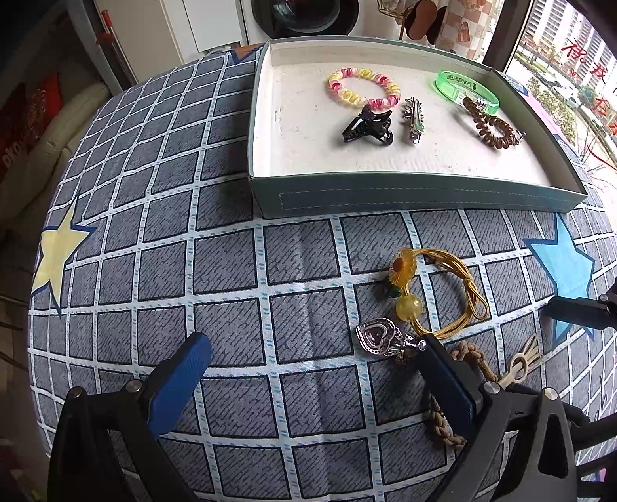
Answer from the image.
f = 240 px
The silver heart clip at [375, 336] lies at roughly 11 centimetres from the camera.
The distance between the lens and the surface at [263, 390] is 10 centimetres.
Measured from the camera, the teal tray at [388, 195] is 12 centimetres away.
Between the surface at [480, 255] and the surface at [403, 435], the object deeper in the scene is the surface at [480, 255].
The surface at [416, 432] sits 9 centimetres from the camera.
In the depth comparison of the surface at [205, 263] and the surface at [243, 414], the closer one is the surface at [243, 414].
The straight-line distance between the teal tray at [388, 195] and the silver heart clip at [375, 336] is 7 centimetres.
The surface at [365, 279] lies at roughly 12 centimetres from the camera.
